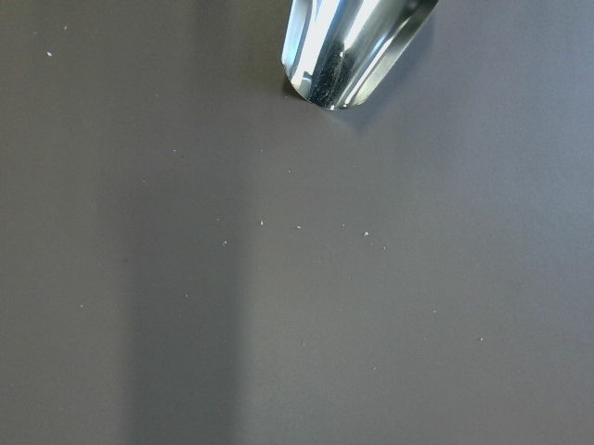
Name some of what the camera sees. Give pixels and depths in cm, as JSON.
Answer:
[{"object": "shiny metal scoop", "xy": [352, 46], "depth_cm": 29.1}]

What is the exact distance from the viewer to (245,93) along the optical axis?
12.31 inches

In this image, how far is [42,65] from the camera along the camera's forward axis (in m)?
0.317

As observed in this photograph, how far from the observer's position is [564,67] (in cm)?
30.3

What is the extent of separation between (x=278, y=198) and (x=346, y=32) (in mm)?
124

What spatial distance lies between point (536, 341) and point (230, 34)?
320 millimetres

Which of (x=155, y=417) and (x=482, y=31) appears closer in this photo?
(x=482, y=31)

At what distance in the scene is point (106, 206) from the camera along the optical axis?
322mm

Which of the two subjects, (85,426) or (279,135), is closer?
(279,135)

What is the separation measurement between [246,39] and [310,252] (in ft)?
0.533

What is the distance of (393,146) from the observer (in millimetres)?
312

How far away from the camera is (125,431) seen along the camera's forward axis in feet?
1.101

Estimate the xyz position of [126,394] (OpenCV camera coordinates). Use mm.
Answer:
(-133, 135, 333)

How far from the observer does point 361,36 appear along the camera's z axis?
29.0 cm

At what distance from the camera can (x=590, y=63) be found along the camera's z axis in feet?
0.992

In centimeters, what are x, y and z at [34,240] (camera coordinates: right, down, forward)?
(-20.0, 1.5, 32.5)

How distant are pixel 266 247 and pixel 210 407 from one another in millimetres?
132
